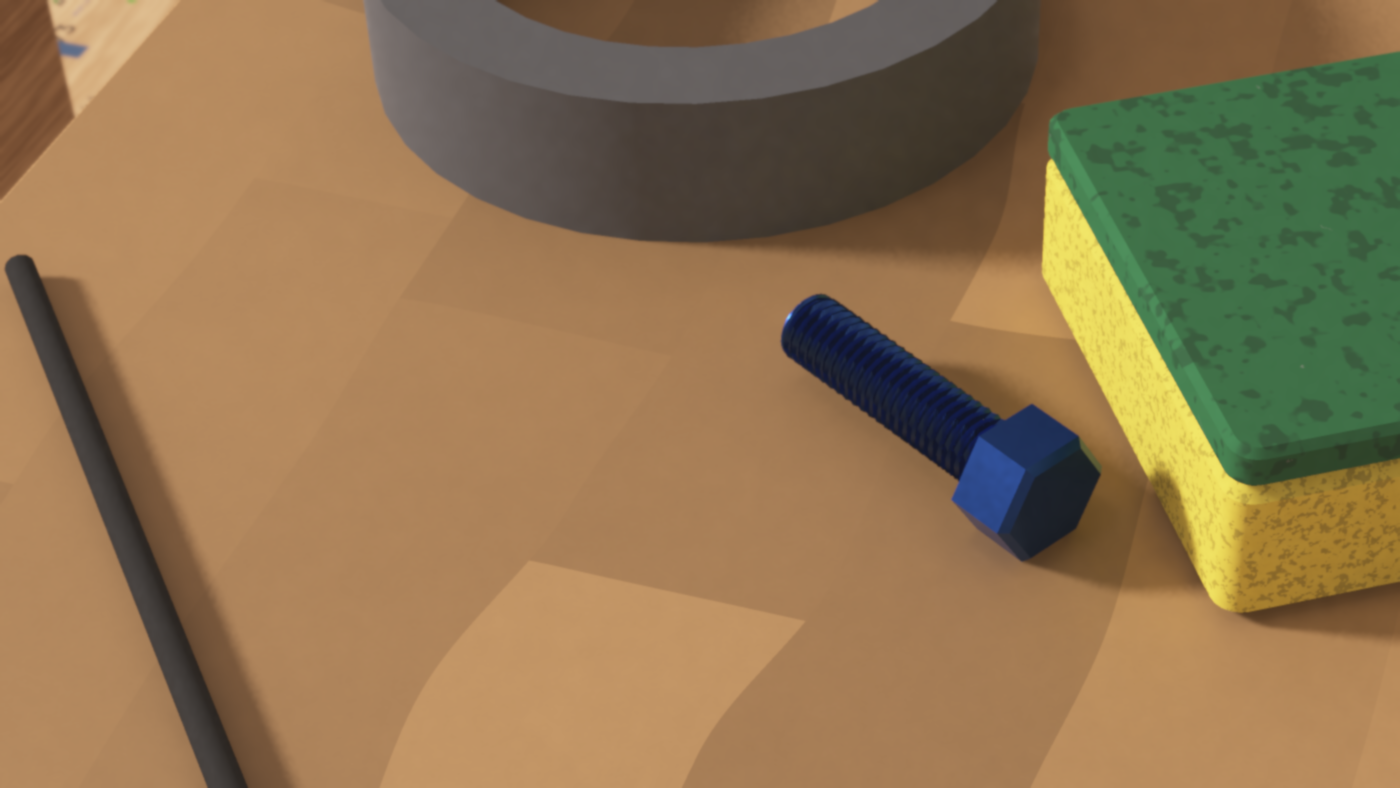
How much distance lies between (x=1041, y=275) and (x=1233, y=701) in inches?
3.22

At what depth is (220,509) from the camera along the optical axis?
364 mm

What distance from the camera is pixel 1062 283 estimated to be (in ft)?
1.247

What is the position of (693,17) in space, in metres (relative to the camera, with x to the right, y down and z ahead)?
(-0.001, -0.059, 0.444)

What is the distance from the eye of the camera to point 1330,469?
32.6 cm

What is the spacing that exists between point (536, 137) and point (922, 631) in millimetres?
98

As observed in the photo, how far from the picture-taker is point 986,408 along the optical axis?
35.5 centimetres

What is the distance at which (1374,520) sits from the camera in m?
0.334

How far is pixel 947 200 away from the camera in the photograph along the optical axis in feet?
1.332

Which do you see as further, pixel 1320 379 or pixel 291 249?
pixel 291 249

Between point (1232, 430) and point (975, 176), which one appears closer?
point (1232, 430)

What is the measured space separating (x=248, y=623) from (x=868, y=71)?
0.376ft

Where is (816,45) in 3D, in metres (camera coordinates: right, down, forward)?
(0.016, -0.049, 0.395)

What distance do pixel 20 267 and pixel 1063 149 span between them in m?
0.146

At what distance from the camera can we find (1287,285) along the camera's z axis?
345mm

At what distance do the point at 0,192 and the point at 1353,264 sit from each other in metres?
0.668

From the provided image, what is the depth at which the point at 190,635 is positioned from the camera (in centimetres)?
34.7

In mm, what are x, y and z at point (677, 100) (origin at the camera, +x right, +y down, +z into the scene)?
(-3, -40, 386)

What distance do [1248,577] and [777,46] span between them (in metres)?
0.107

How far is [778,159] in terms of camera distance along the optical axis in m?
0.393
